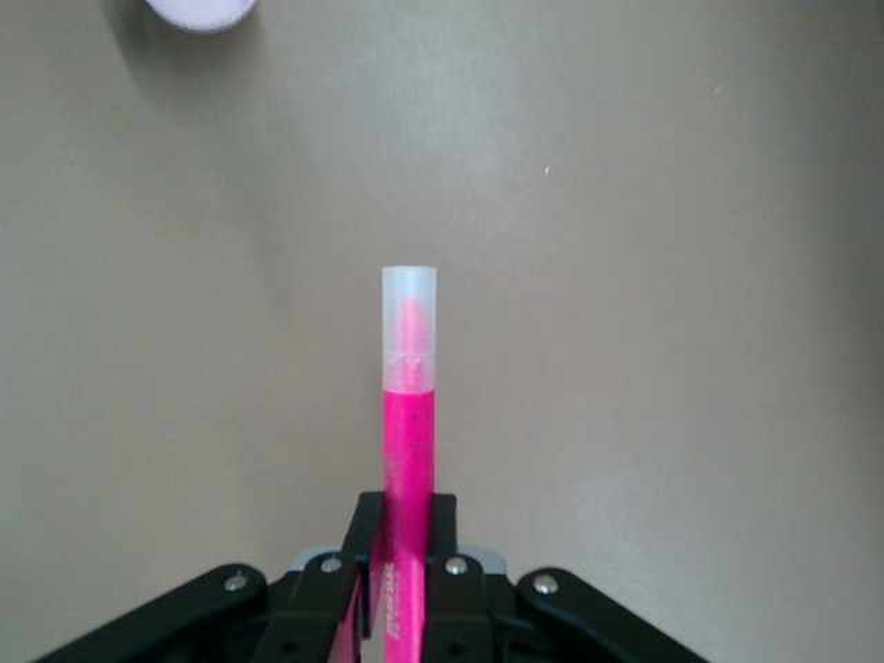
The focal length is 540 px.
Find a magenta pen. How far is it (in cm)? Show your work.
Pixel: (409, 286)
Endpoints: (384, 464), (433, 464)
Span in pixels = 433 − 384 = 49 px
Physical span ≈ 1.3 cm
Distance = focal length × physical span ÷ span in pixels = 540 × 1.3 ÷ 49 = 14.3 cm
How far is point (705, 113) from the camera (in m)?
0.367
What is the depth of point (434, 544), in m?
0.129
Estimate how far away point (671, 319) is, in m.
0.377
